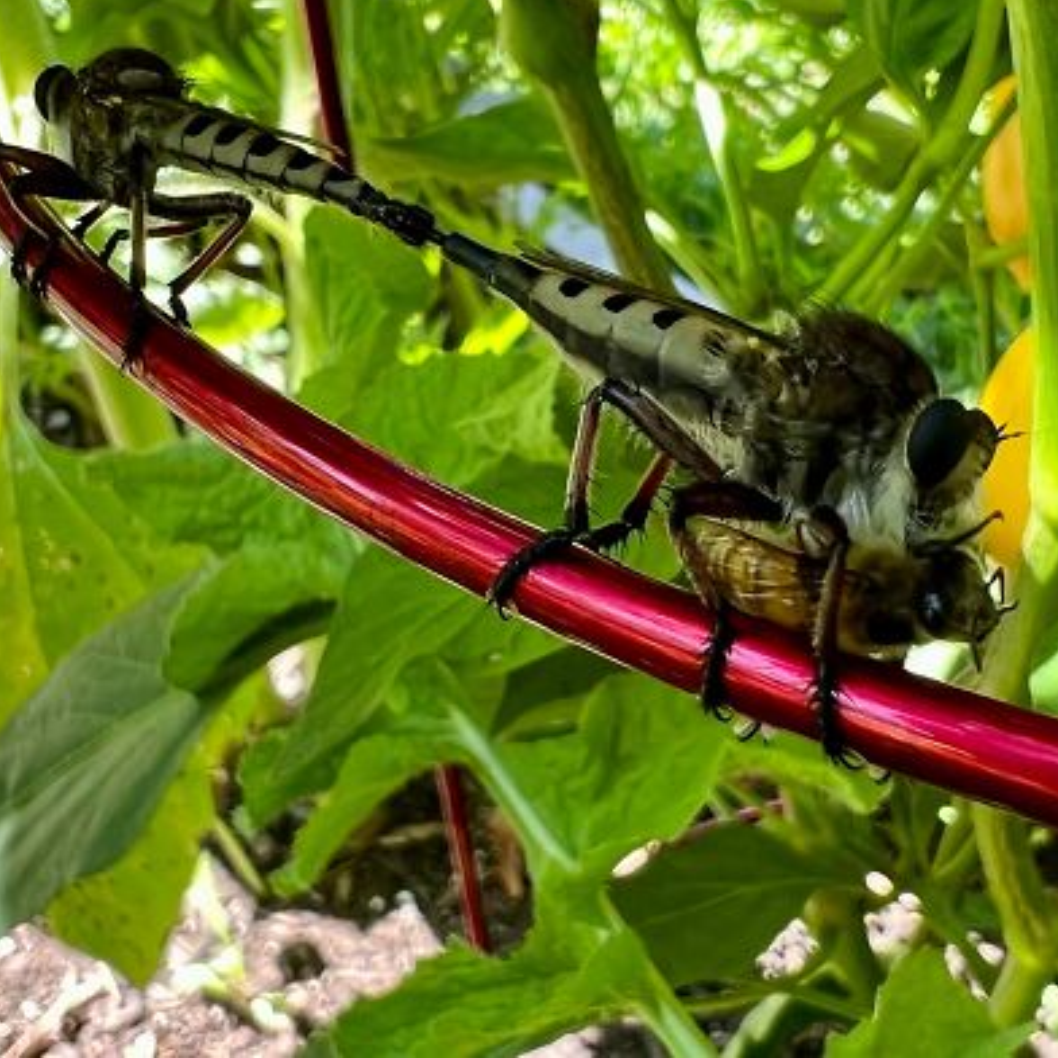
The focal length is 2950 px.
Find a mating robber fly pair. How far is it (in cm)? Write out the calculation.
Position in the image: (694, 381)
Opposite edges: (39, 90), (1002, 608)
Apparent size = √((1002 − 39)² + (608 − 90)²) = 1093 px
Real size ≈ 5.5 cm
Distance = focal length × real size / apparent size = 2950 × 5.5 / 1093 = 14.8 cm
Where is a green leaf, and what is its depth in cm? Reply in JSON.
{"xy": [49, 581], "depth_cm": 31.9}
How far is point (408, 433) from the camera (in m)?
0.221
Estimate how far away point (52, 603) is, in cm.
32.1
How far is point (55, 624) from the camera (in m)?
0.322
